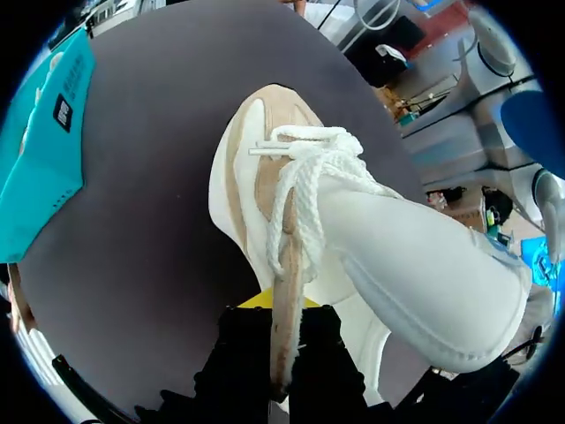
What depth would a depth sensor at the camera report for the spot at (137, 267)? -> 17.4 cm
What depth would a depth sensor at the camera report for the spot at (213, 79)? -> 23.4 cm
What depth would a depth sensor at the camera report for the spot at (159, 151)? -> 19.9 cm
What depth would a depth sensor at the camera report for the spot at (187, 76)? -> 21.9 cm
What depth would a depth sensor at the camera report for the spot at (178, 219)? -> 20.1 cm
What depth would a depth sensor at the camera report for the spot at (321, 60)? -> 32.5 cm
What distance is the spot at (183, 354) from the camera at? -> 17.3 cm
